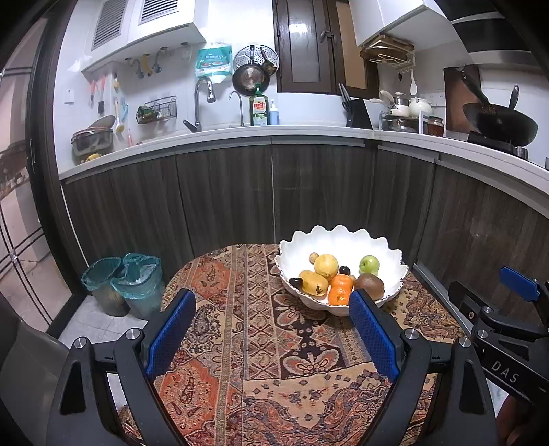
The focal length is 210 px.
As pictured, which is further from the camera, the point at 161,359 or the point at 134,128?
the point at 134,128

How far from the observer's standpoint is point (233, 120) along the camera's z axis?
1165 millimetres

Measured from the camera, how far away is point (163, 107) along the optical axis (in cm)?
108.9

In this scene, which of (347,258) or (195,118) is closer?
(347,258)

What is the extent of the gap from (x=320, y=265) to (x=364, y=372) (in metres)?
0.233

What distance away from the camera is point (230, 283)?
0.456 metres

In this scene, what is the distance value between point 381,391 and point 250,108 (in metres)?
1.354

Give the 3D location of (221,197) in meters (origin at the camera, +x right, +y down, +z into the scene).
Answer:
(-0.213, -0.150, 0.858)

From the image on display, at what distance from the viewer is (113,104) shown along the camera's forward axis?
0.906 meters

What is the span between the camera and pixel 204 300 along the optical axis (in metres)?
0.406

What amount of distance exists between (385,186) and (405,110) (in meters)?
0.715

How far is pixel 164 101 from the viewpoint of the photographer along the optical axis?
1.085 m

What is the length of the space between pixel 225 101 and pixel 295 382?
1387mm

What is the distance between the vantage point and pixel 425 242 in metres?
0.522

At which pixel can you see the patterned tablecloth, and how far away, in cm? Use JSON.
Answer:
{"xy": [261, 360], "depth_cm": 28.6}

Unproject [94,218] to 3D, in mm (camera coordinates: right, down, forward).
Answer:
(-978, -83, 857)

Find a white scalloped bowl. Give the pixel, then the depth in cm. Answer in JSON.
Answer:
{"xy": [343, 237], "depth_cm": 53.0}

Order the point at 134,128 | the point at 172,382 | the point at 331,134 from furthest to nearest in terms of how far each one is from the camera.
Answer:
the point at 134,128, the point at 331,134, the point at 172,382

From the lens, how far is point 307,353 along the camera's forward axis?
0.969ft
